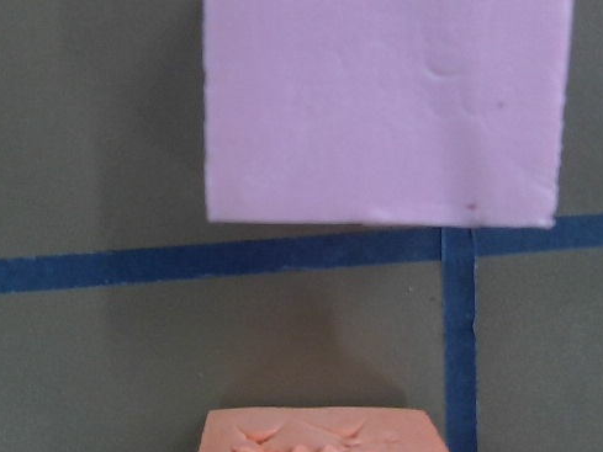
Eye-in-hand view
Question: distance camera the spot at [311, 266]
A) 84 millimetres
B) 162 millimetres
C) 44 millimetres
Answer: B)

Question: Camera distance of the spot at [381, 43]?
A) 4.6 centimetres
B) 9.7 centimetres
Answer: B)

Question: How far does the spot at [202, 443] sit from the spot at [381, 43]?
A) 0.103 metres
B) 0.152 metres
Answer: A)

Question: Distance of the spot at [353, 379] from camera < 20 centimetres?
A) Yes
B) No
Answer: A)

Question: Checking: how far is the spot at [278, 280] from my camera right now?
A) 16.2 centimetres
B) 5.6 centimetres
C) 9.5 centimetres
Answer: A)

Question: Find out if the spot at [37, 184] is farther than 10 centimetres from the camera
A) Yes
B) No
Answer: A)

